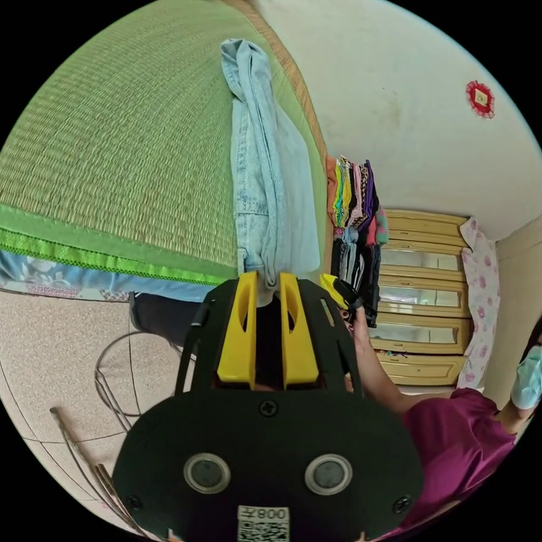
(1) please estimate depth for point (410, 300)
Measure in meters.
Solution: 2.053m
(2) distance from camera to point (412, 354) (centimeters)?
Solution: 185.3cm
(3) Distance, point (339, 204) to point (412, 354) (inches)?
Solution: 98.1in
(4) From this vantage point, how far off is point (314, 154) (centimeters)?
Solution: 94.5cm
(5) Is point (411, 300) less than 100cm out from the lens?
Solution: no
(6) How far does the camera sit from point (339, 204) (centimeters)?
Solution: 130.1cm
